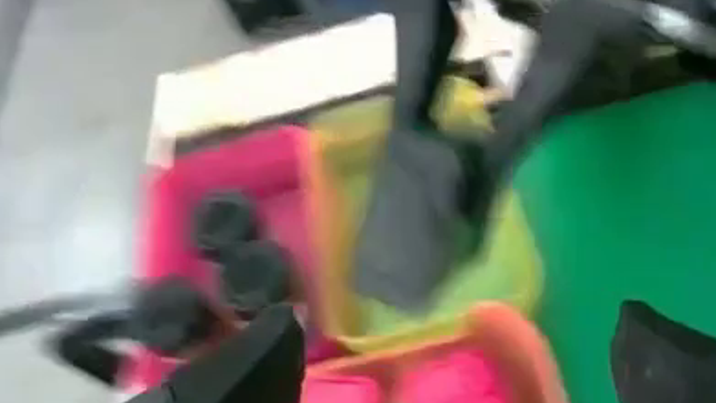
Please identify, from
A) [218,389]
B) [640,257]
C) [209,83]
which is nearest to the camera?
[218,389]

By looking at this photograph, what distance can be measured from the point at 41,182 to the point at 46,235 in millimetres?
236

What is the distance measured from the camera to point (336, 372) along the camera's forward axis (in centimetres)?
34.5

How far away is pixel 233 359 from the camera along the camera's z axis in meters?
0.080

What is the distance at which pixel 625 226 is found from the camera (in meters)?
0.394

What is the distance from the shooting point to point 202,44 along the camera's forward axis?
210.8 cm

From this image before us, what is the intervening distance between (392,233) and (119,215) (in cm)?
171.2

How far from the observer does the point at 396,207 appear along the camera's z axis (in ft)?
0.616

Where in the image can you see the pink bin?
(222, 180)

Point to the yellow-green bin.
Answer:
(497,253)

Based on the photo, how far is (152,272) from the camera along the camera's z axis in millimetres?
415

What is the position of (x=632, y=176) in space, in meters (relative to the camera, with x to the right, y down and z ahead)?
(0.198, -0.018, 0.414)

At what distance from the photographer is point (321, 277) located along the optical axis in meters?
0.363

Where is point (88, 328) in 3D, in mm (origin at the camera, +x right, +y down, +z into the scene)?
(-188, 90, 425)

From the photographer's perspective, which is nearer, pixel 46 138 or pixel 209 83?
pixel 209 83

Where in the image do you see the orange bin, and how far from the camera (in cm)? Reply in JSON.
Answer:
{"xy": [542, 372], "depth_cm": 28.0}

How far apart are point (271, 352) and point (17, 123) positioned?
7.945 feet

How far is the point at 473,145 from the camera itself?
18.3 centimetres

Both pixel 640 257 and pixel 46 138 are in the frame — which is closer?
pixel 640 257

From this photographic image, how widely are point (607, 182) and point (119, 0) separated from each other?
244.2cm
